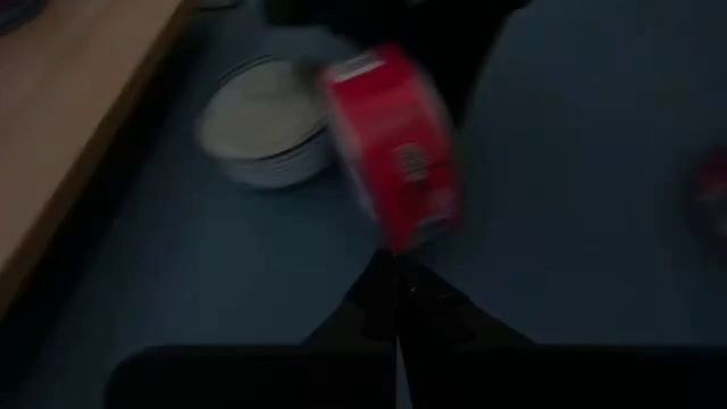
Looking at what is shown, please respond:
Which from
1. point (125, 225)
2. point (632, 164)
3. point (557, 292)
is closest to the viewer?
point (557, 292)

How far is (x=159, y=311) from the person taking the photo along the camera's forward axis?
0.18 m

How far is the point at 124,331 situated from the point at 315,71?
0.17 m

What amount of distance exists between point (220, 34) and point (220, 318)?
0.25 metres

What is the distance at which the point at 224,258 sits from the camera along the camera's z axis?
0.19 m

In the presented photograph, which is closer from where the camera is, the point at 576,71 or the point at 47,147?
the point at 47,147

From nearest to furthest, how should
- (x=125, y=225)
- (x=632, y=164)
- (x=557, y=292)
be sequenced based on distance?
(x=557, y=292) → (x=632, y=164) → (x=125, y=225)

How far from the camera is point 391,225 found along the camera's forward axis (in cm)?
12.7

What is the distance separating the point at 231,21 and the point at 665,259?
0.35m

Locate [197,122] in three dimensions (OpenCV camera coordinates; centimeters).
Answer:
(-11.8, -6.0, 25.5)

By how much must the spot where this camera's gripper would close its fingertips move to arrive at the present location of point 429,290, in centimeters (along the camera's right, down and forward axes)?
(0.4, -0.1, -3.1)

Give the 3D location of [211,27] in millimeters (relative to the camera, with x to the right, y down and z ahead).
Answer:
(-134, -157, 317)

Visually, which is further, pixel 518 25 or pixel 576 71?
pixel 518 25

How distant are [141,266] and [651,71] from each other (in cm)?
31.3

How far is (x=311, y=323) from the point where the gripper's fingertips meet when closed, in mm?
76

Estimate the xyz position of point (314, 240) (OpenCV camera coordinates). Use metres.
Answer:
(-0.027, 0.017, 0.191)

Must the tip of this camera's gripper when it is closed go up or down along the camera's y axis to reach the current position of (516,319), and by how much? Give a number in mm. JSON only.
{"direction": "down", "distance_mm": 28}

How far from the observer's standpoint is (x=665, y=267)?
0.16 metres

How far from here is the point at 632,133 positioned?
196 mm

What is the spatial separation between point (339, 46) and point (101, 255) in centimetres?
20.8

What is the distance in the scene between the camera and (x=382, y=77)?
127 mm

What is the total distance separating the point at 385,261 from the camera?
98 mm

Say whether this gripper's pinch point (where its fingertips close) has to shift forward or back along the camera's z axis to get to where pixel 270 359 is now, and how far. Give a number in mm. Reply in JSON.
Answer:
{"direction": "back", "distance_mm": 74}

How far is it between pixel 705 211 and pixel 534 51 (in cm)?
13.8

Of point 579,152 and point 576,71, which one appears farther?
point 576,71

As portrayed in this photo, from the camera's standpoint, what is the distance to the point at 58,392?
0.551 ft

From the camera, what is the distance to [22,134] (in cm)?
20.5
